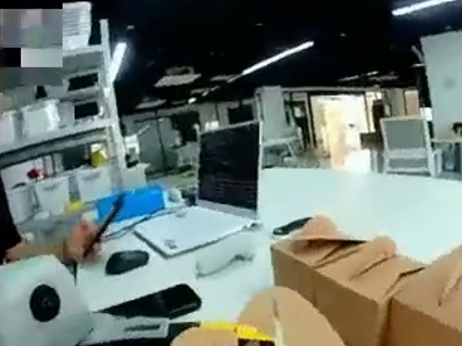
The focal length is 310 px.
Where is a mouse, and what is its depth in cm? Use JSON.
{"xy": [122, 261], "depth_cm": 63.6}
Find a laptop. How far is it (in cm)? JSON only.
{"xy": [228, 152], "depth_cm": 86.4}
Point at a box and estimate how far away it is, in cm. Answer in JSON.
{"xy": [450, 312], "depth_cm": 18.8}
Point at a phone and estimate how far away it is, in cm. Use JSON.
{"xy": [176, 302], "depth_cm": 45.3}
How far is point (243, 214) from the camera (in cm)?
80.8
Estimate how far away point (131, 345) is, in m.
0.19
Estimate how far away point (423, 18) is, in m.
3.36
